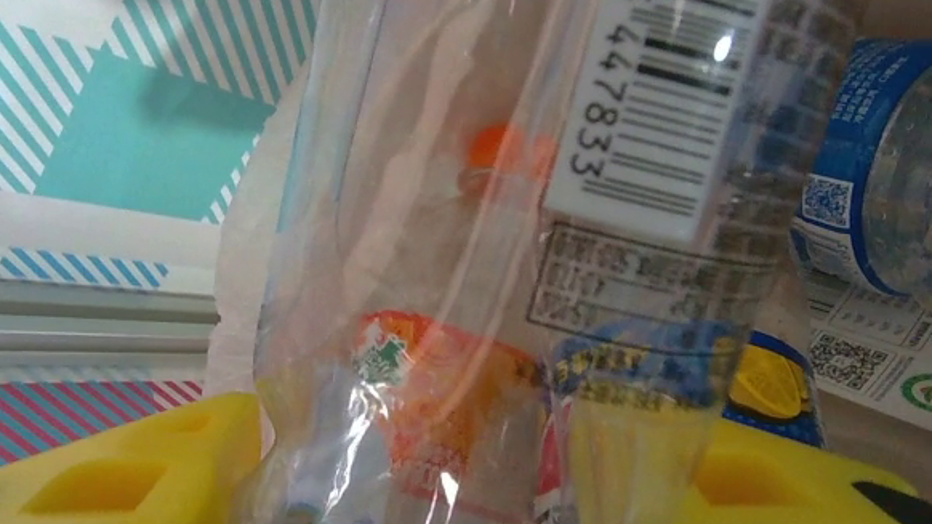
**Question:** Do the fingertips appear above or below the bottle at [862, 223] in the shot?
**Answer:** Below.

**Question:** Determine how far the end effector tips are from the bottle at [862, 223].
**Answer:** 4.4 inches.

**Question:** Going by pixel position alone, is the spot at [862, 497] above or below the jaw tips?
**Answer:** Below.

